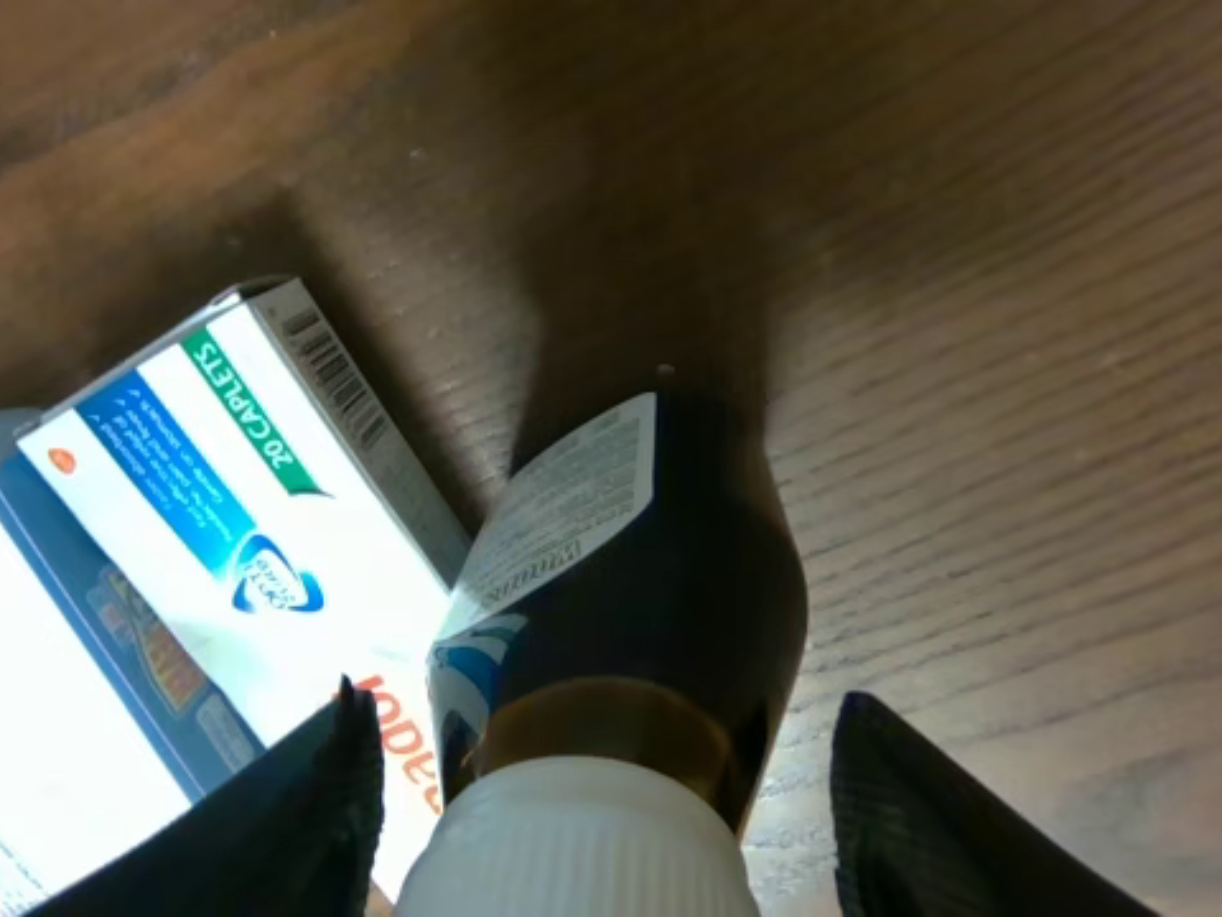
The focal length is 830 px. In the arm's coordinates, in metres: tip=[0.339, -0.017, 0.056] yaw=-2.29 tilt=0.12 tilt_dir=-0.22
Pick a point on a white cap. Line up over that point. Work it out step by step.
White cap: pixel (576, 836)
Where the gripper would land: (627, 522)
Gap right in the image: about 0.000 m
Gap up in the image: about 0.017 m, after correcting for the viewing angle (in raw pixels, the point is below the landing spot)
Image right, in the arm's axes = (cos(yaw), sin(yaw)) = (cos(-2.29), sin(-2.29)) = (-0.659, -0.752)
Image up, in the arm's axes = (-sin(yaw), cos(yaw)) = (0.752, -0.659)
Move = gap right * image right + gap up * image up = 0.000 * (-0.659, -0.752) + 0.017 * (0.752, -0.659) = (0.013, -0.011) m
New position = tip + move = (0.339, -0.017) + (0.013, -0.011) = (0.352, -0.028) m
Length of the move = sqrt(0.013^2 + (-0.011)^2) = 0.017 m
Already lined up (within 0.02 m)? 0.017 < 0.02, so yes
